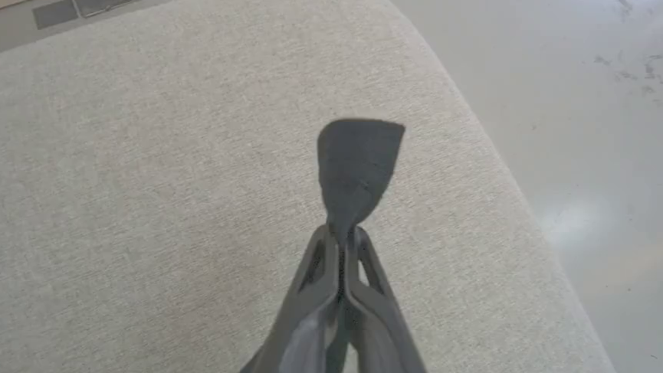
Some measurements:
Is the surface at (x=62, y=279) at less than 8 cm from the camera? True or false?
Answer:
false
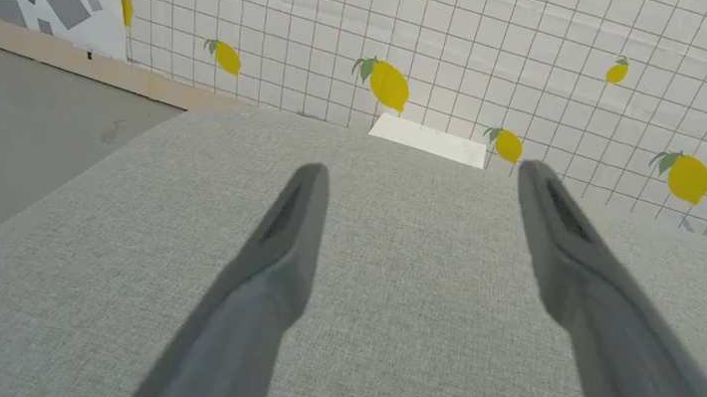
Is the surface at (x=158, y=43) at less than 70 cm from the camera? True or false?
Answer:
false
